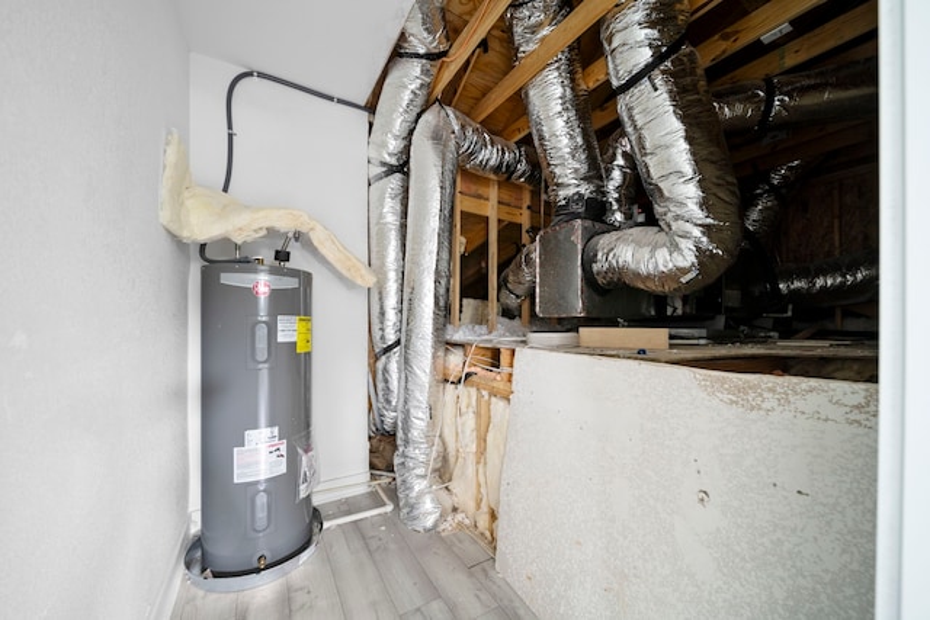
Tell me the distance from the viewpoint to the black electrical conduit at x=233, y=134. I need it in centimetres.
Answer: roughly 215.5 centimetres
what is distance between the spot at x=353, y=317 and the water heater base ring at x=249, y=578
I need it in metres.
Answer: roughly 1.390 metres
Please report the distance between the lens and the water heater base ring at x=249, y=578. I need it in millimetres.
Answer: roughly 1714 millimetres
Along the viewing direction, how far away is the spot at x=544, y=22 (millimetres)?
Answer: roughly 2078 millimetres
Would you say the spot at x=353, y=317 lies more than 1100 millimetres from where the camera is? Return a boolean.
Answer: true
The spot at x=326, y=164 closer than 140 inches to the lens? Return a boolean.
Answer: true
